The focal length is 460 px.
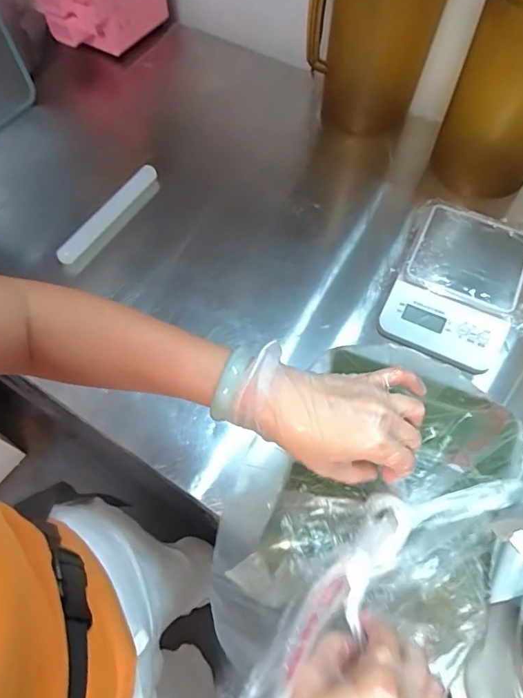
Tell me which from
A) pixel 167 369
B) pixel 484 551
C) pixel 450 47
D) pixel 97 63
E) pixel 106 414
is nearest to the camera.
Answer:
pixel 167 369

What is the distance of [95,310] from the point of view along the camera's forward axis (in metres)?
0.35

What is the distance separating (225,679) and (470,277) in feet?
3.37

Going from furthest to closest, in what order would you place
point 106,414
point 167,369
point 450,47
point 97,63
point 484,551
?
point 97,63
point 450,47
point 106,414
point 484,551
point 167,369

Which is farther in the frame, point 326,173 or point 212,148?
point 212,148

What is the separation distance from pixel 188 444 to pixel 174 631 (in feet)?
2.67

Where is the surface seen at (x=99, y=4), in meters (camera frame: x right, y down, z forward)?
(-0.304, -0.647, 0.858)

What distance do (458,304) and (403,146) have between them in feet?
1.46

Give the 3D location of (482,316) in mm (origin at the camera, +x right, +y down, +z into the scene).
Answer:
(295, -43, 624)

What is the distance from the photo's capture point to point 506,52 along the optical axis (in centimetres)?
64.2

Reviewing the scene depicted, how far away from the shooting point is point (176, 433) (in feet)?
1.91

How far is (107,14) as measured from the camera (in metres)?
0.87

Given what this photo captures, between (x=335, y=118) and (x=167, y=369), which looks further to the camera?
(x=335, y=118)

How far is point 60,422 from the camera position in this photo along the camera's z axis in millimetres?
1317

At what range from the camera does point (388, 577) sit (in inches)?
13.36

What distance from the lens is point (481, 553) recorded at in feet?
1.27

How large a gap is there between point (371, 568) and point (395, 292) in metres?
0.41

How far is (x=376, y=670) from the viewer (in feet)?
0.86

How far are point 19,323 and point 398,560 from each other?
0.32m

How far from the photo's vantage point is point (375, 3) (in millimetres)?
676

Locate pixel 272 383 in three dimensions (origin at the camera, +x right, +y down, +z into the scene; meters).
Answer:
(0.008, 0.025, 0.340)

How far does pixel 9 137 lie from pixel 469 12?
0.85 m

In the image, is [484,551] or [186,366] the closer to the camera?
[186,366]
